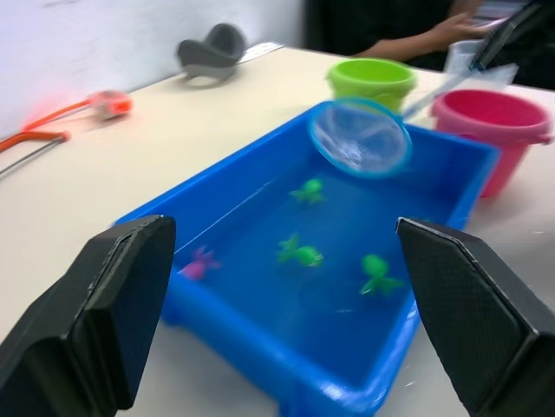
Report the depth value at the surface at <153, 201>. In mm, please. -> Looks like 269 mm.
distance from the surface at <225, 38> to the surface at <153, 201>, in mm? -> roughly 653 mm
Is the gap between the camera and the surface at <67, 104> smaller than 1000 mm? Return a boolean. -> True
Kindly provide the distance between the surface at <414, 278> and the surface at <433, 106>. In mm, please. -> Estimated: 336 mm.
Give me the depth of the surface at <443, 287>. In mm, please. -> Estimated at 77 mm.
